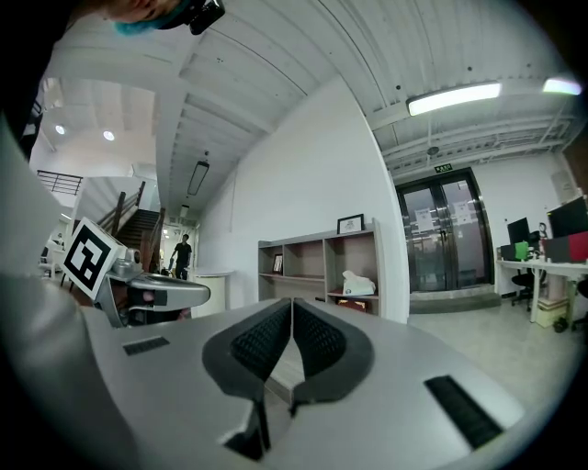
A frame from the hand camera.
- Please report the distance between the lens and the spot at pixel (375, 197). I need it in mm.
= 648
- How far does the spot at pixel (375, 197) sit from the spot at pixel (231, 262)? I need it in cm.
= 180.4
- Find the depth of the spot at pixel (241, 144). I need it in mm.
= 1897
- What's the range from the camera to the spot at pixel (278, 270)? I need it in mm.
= 1033
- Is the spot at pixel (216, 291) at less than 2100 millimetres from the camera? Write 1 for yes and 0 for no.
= 1
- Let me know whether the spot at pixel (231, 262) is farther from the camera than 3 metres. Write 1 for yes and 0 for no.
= 0
